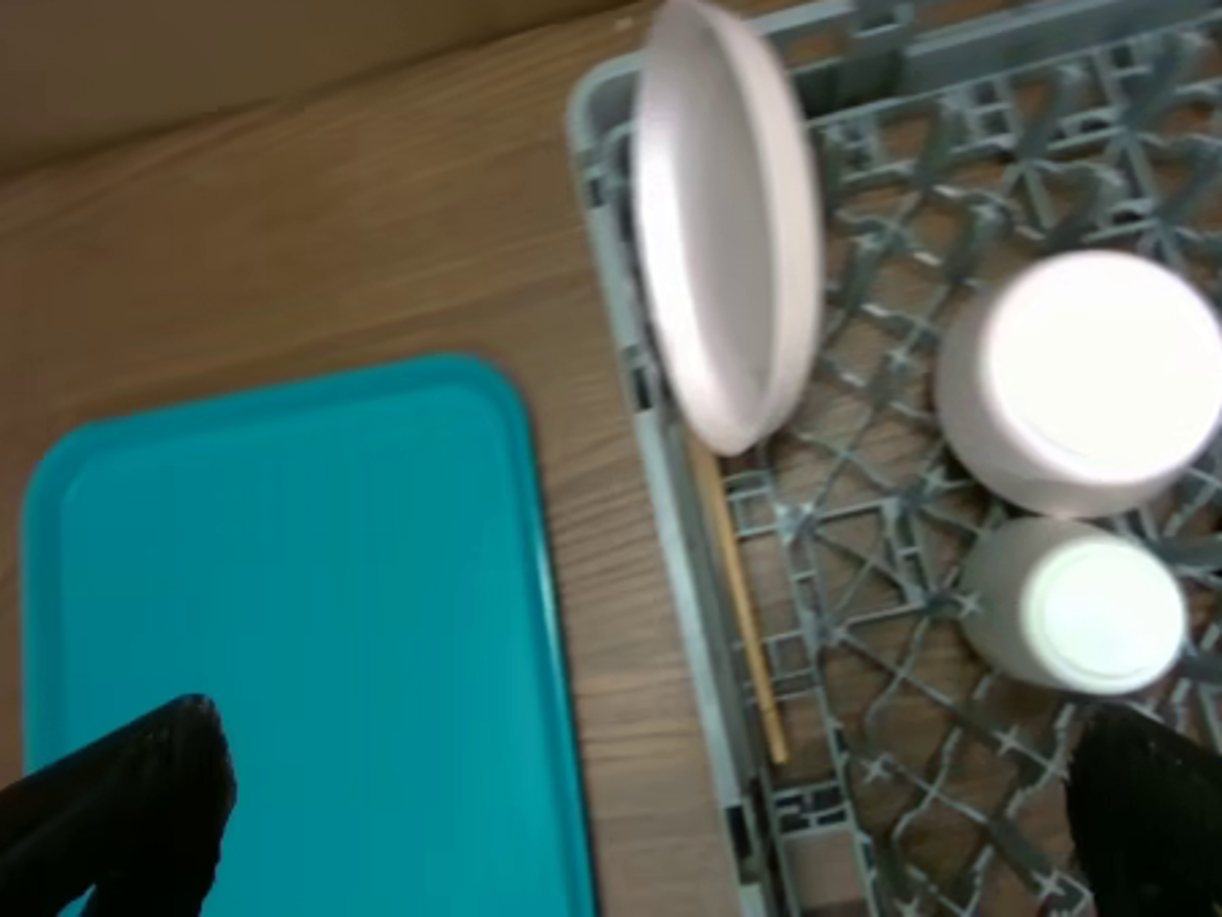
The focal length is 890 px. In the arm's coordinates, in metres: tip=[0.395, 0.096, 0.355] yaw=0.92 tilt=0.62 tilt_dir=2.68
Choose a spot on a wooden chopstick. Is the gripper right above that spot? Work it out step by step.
Wooden chopstick: at (741, 605)
Going straight down, the gripper lands at: (739, 619)
Offset right in the image ~ 0.001 m
Offset up in the image ~ 0.007 m
Image right, in the arm's axes = (cos(yaw), sin(yaw)) = (cos(0.92), sin(0.92)) = (0.606, 0.796)
Image up, in the arm's axes = (-sin(yaw), cos(yaw)) = (-0.796, 0.606)
Move = offset right * image right + offset up * image up = 0.001 * (0.606, 0.796) + 0.007 * (-0.796, 0.606) = (-0.005, 0.005) m
Target = tip + move = (0.395, 0.096) + (-0.005, 0.005) = (0.390, 0.101) m
Distance to move = sqrt((-0.005)**2 + 0.005**2) = 0.007 m
Lined up (within 0.02 m)? 0.007 < 0.02, so yes
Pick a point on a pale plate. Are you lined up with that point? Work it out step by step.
Pale plate: at (719, 210)
Going straight down, the gripper lands at: (739, 619)
Offset right in the image ~ -0.005 m
Offset up in the image ~ 0.173 m
Image right, in the arm's axes = (cos(yaw), sin(yaw)) = (cos(0.92), sin(0.92)) = (0.606, 0.796)
Image up, in the arm's axes = (-sin(yaw), cos(yaw)) = (-0.796, 0.606)
Move = offset right * image right + offset up * image up = -0.005 * (0.606, 0.796) + 0.173 * (-0.796, 0.606) = (-0.141, 0.101) m
Target = tip + move = (0.395, 0.096) + (-0.141, 0.101) = (0.254, 0.197) m
Distance to move = sqrt((-0.141)**2 + 0.101**2) = 0.173 m
Lined up (within 0.02 m)? 0.173 >= 0.02, so no
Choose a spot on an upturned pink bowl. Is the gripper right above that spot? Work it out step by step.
Upturned pink bowl: at (1084, 382)
Going straight down, the gripper lands at: (739, 619)
Offset right in the image ~ 0.142 m
Offset up in the image ~ 0.098 m
Image right, in the arm's axes = (cos(yaw), sin(yaw)) = (cos(0.92), sin(0.92)) = (0.606, 0.796)
Image up, in the arm's axes = (-sin(yaw), cos(yaw)) = (-0.796, 0.606)
Move = offset right * image right + offset up * image up = 0.142 * (0.606, 0.796) + 0.098 * (-0.796, 0.606) = (0.008, 0.172) m
Target = tip + move = (0.395, 0.096) + (0.008, 0.172) = (0.403, 0.268) m
Distance to move = sqrt(0.008**2 + 0.172**2) = 0.172 m
Lined up (within 0.02 m)? 0.172 >= 0.02, so no
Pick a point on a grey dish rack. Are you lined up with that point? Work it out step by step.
Grey dish rack: at (594, 140)
Going straight down, the gripper lands at: (739, 619)
Offset right in the image ~ -0.063 m
Offset up in the image ~ 0.218 m
Image right, in the arm's axes = (cos(yaw), sin(yaw)) = (cos(0.92), sin(0.92)) = (0.606, 0.796)
Image up, in the arm's axes = (-sin(yaw), cos(yaw)) = (-0.796, 0.606)
Move = offset right * image right + offset up * image up = -0.063 * (0.606, 0.796) + 0.218 * (-0.796, 0.606) = (-0.212, 0.082) m
Target = tip + move = (0.395, 0.096) + (-0.212, 0.082) = (0.183, 0.178) m
Distance to move = sqrt((-0.212)**2 + 0.082**2) = 0.227 m
Lined up (within 0.02 m)? 0.227 >= 0.02, so no
